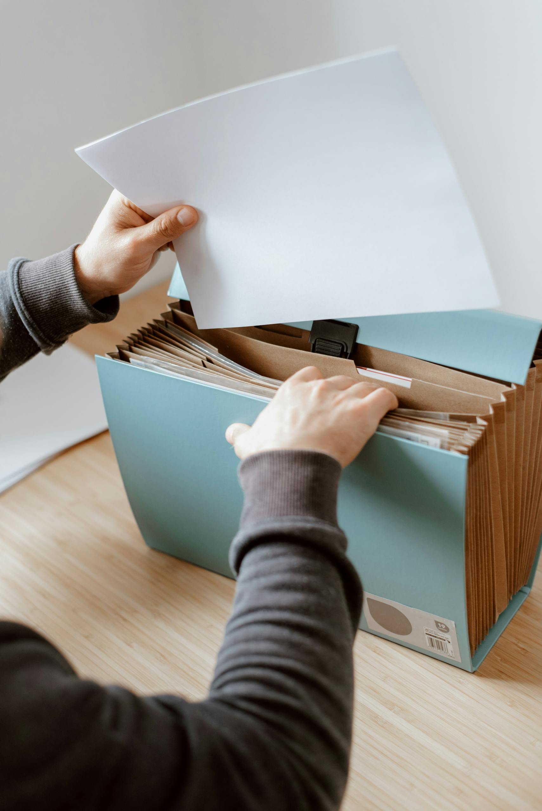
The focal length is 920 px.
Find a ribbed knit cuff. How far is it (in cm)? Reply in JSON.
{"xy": [54, 299], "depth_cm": 80.4}
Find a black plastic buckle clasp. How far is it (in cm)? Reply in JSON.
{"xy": [333, 338], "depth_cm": 75.2}
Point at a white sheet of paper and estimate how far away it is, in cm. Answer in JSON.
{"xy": [307, 200], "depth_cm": 65.8}
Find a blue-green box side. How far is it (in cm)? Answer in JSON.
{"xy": [210, 500], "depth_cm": 77.4}
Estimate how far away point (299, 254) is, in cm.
68.4
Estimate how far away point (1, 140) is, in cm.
107.9
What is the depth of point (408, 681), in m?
0.72
